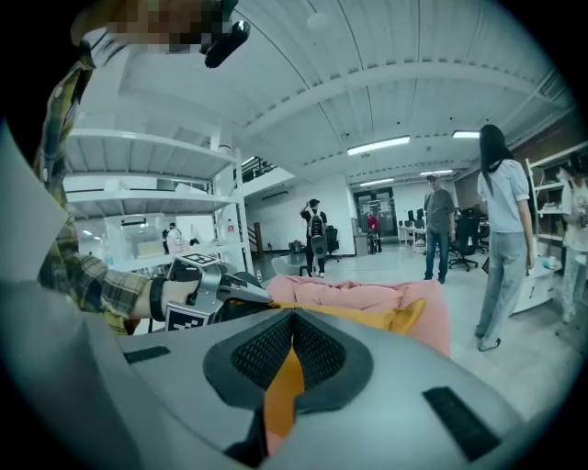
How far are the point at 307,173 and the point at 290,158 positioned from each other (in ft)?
3.134

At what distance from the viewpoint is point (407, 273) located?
2270 millimetres

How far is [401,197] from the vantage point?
174.16 inches

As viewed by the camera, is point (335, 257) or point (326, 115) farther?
point (335, 257)

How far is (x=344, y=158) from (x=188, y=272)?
4153mm

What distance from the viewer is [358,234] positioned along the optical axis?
4370mm

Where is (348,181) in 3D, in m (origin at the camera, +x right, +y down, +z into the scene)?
(2.064, -2.183, 4.819)

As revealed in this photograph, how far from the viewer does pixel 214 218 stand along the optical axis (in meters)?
1.577

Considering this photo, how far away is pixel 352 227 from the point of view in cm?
434.0

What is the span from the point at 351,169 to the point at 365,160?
0.678 meters

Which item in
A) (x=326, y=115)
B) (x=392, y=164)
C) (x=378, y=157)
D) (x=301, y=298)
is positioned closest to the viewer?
(x=301, y=298)

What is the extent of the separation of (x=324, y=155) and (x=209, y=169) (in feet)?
9.526

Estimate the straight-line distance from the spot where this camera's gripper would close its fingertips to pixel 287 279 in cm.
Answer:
52.1

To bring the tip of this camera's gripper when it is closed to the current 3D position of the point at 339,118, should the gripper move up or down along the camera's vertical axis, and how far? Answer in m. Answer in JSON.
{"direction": "up", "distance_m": 2.122}

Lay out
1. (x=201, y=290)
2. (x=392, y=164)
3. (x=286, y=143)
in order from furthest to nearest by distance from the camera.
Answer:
(x=392, y=164) → (x=286, y=143) → (x=201, y=290)

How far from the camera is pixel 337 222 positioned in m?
4.472

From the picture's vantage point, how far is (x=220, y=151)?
111.8cm

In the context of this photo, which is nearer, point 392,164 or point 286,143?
point 286,143

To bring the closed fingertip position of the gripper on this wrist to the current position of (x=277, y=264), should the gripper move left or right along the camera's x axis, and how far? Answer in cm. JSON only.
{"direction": "left", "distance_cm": 17.5}

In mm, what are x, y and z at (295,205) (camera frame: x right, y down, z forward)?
(45, -1217, 4904)

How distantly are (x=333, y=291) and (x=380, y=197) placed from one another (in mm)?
5703

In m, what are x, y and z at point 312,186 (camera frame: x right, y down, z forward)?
(0.652, -1.818, 4.629)

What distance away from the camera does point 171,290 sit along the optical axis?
0.520 feet

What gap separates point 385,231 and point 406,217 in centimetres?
102.7

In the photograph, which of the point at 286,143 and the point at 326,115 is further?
the point at 286,143

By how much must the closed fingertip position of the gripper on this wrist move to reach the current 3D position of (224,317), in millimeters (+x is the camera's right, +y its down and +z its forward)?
(-110, 79, 94)

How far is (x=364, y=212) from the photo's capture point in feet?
16.515
